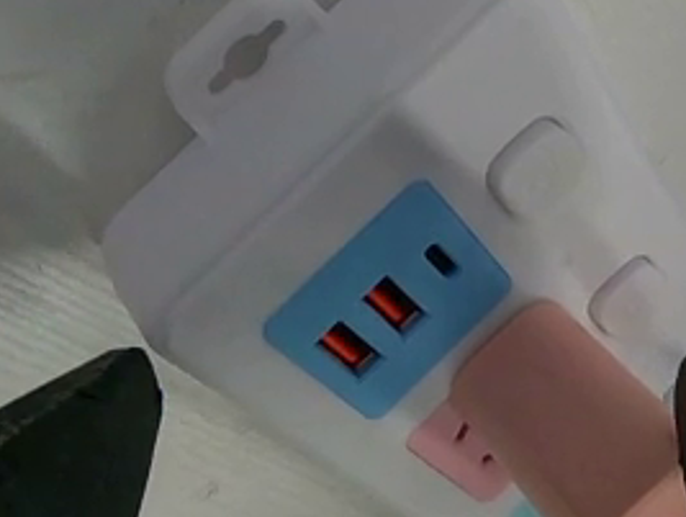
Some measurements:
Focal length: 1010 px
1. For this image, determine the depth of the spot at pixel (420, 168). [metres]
0.152 metres.
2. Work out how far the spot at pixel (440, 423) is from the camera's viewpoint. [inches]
Close to 7.0 inches.
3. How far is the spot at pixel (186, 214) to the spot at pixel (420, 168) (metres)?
approx 0.036 metres
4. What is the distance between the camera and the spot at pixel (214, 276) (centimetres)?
About 14.7 centimetres from the camera.
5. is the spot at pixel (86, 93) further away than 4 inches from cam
Yes.
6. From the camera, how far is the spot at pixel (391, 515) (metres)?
About 0.239 metres from the camera.
